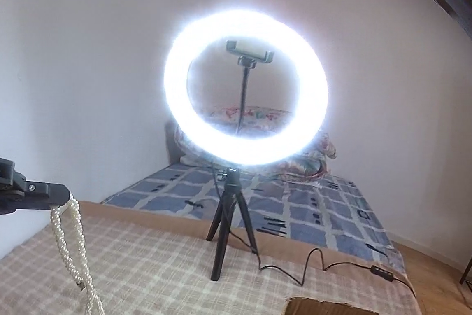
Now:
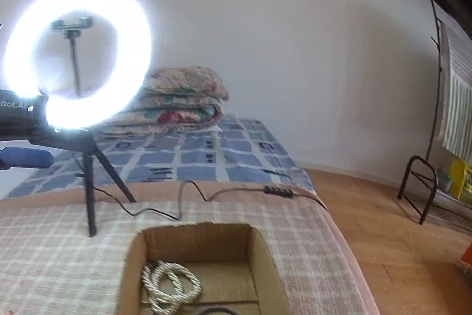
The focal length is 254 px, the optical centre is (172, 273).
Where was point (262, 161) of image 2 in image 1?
[363, 233]
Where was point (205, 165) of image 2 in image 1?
[315, 226]
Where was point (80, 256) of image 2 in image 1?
[207, 302]
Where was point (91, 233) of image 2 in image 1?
[214, 277]
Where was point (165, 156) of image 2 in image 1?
[275, 205]
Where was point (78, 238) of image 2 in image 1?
[201, 278]
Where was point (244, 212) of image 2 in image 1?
[357, 291]
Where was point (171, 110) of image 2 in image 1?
hidden
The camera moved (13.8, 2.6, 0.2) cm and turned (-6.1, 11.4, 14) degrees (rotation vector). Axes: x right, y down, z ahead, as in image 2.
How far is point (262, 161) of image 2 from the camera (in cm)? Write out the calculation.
Same point in image 1: (363, 233)
Lens distortion: too large to triangulate
Estimated depth ≈ 73.8 cm
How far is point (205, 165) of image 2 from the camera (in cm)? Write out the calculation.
Same point in image 1: (315, 226)
Lens distortion: too large to triangulate
Estimated depth ≈ 71.7 cm
